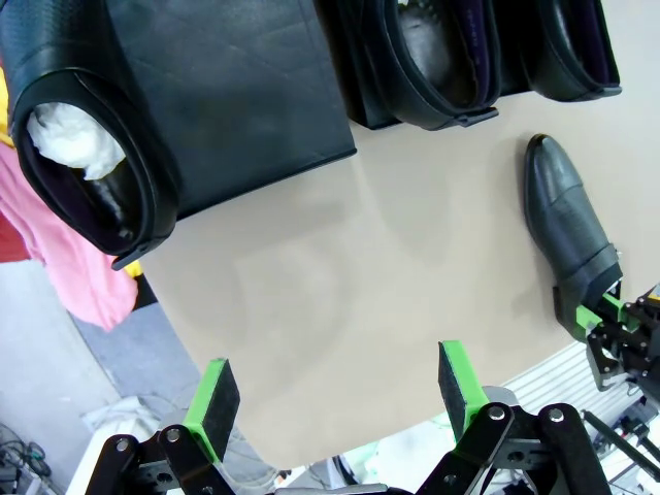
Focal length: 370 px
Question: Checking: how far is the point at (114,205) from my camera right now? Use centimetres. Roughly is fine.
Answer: ~22 centimetres.

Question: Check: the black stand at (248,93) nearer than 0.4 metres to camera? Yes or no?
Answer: Yes.

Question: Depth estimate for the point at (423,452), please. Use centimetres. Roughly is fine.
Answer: ~57 centimetres.

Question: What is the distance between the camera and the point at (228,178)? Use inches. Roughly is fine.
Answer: ~11 inches.

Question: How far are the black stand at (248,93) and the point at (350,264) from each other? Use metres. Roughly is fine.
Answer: ~0.20 metres.

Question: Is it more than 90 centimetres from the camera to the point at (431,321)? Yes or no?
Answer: No.

